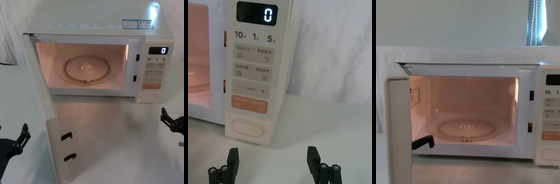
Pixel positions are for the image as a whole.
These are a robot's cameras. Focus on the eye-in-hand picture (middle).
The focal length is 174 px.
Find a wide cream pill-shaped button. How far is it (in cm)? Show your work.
Pixel: (248, 129)
Endpoints: (230, 124), (263, 131)
Size in pixels = √((263 − 230)² + (131 − 124)²) = 34 px
Actual size ≈ 5.8 cm
Depth = focal length × actual size ÷ size in pixels = 174 × 5.8 ÷ 34 = 29.7 cm
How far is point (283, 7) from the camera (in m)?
0.208
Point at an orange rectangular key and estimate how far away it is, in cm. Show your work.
Pixel: (250, 104)
Endpoints: (231, 100), (267, 108)
Size in pixels = √((267 − 231)² + (108 − 100)²) = 37 px
Actual size ≈ 5.9 cm
Depth = focal length × actual size ÷ size in pixels = 174 × 5.9 ÷ 37 = 27.7 cm
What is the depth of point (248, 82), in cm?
25.7
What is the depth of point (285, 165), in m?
0.283
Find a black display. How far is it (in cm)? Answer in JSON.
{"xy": [256, 12], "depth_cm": 21.6}
